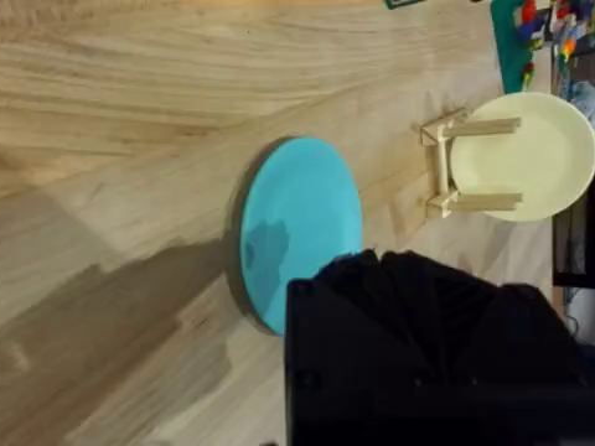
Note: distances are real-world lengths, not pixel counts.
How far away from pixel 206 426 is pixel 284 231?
10.6cm

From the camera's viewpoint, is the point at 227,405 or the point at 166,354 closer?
the point at 166,354

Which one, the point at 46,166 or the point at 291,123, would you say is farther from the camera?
the point at 291,123

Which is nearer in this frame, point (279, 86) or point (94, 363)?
point (94, 363)

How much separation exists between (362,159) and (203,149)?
0.147m

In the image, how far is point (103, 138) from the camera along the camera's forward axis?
0.165 meters

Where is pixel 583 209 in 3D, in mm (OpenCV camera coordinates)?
(790, -36, 1291)

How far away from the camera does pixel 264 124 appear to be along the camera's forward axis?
23.7cm

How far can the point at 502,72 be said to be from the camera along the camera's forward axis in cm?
59.9

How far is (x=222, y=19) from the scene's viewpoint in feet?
0.691

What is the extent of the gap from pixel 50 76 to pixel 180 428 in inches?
6.08

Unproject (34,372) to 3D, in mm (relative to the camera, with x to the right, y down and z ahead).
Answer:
(-90, 51, 149)

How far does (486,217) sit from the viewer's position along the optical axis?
1.889 feet

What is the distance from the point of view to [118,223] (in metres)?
0.172

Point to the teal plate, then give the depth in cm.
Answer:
(298, 229), 25.8 cm

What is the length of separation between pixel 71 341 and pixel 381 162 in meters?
0.251

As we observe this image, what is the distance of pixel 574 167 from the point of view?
0.392 meters

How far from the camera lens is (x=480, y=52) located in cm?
52.3
